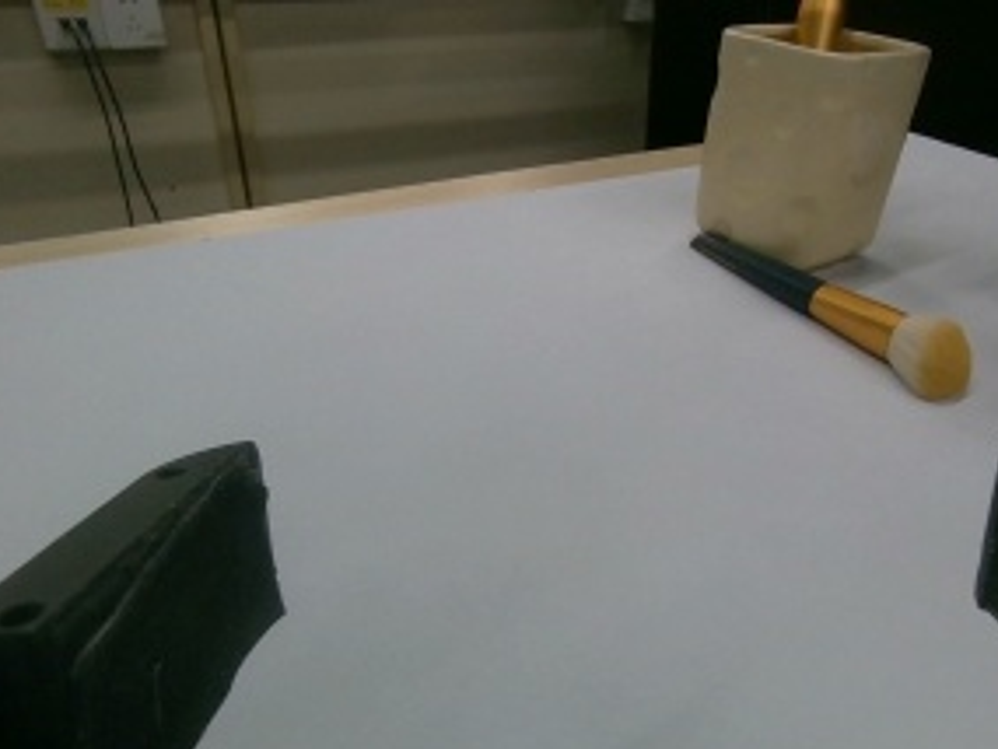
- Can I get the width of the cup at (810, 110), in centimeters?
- roughly 9.5 cm
